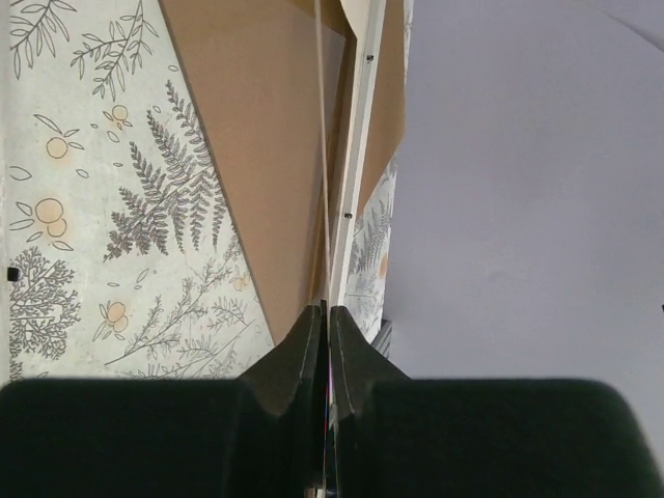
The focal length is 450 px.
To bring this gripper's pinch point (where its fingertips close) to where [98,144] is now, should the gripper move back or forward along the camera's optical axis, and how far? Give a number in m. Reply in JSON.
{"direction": "forward", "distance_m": 0.036}

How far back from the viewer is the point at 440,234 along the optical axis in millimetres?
748

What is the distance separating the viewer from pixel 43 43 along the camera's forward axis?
158mm

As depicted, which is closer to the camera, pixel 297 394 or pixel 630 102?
pixel 297 394

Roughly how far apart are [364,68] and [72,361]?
1.074 ft

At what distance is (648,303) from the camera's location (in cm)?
66.2

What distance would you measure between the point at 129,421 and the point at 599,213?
29.29 inches

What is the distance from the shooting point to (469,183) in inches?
27.69

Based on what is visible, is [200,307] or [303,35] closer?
[200,307]

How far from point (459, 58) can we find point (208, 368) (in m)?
0.574

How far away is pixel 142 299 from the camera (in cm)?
22.5

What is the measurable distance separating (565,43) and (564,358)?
19.19 inches

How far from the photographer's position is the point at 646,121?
595 millimetres

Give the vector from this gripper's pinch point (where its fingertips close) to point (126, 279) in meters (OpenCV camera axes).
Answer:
(-0.097, -0.006, 0.063)

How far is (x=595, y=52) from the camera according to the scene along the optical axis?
23.31 inches

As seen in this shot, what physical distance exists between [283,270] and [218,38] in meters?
0.183

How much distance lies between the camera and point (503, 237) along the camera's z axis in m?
0.711

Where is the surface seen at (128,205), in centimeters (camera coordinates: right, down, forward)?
(-9.4, -2.0, 20.6)

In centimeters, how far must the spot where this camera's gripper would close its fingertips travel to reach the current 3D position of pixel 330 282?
28.1

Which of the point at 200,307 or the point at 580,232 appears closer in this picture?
the point at 200,307

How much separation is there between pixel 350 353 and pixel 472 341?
29.51 inches

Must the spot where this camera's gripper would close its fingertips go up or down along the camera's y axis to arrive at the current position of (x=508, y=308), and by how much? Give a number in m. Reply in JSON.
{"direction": "down", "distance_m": 0.080}

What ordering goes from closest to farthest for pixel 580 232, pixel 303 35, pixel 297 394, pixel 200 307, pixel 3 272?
pixel 297 394 < pixel 3 272 < pixel 200 307 < pixel 303 35 < pixel 580 232

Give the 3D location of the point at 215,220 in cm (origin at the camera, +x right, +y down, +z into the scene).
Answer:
(-7.1, -1.7, 27.0)

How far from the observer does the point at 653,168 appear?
1.996 feet

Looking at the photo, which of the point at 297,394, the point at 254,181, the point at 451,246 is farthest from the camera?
the point at 451,246

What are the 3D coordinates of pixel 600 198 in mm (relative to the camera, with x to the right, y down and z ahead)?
(391, -73, 644)
